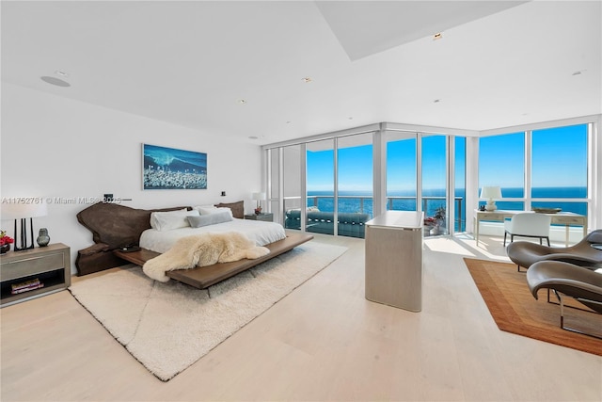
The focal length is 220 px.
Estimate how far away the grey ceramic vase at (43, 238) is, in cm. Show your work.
Edges: (43, 227), (43, 247)
Actual span ≈ 24.9 cm
Apparent span = 247 - 227 = 20 px
Distance = focal length * actual span / apparent span = 220 * 24.9 / 20 = 273.9 cm
